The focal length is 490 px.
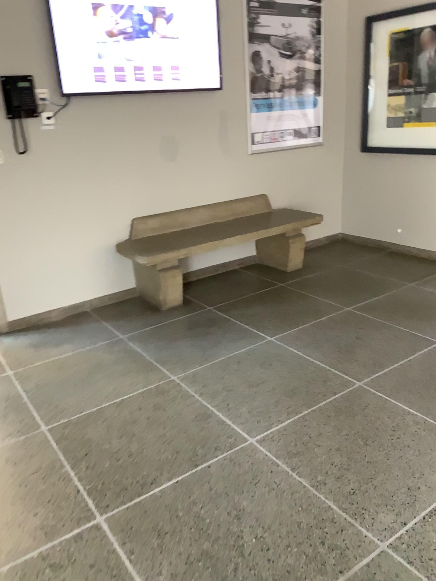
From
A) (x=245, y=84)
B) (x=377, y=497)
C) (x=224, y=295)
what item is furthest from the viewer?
(x=245, y=84)

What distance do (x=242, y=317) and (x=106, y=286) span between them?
1.13 meters

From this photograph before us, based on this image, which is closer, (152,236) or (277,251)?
(152,236)

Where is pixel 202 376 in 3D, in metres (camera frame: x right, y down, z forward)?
(-0.08, 0.50, 2.61)

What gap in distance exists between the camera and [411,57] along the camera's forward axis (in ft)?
12.9

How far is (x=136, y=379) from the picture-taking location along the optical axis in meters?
2.62

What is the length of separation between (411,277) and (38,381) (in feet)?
9.34

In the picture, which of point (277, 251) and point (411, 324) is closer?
point (411, 324)

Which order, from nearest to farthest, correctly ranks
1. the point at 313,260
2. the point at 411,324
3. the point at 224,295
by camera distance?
the point at 411,324 → the point at 224,295 → the point at 313,260

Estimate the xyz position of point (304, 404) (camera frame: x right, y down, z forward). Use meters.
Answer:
(0.42, 0.57, 2.31)

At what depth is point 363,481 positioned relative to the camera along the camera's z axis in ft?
5.98

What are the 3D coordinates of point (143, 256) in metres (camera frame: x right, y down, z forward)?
(-0.52, -0.20, 3.44)

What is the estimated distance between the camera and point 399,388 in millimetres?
2377

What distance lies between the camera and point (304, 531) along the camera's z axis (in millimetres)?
1631

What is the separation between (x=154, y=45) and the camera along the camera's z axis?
341 centimetres

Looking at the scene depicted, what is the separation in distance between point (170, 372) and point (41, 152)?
172 cm

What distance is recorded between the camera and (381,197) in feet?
14.8

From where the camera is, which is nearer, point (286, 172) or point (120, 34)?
point (120, 34)

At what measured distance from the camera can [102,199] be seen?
11.6ft

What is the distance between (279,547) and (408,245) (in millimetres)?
3409

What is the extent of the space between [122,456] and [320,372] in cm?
112

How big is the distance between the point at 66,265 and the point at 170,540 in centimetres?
232

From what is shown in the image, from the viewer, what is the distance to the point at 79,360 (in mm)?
2859
